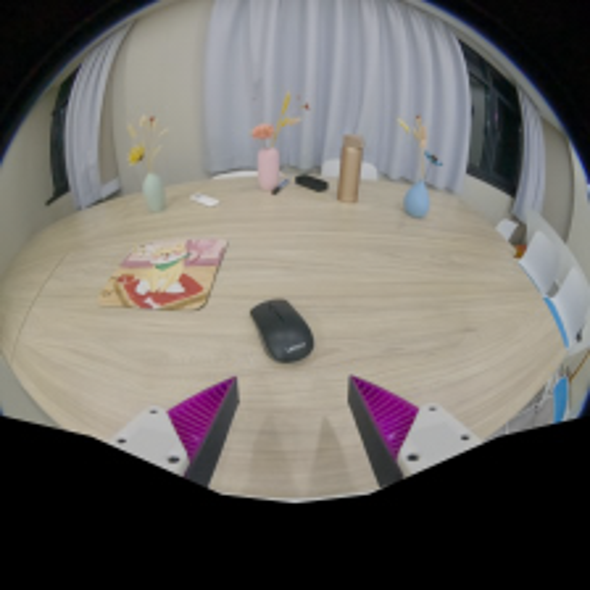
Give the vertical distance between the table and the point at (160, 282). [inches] 0.0
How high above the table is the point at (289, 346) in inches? 1.0
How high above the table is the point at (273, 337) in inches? 1.0
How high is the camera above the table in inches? 10.0
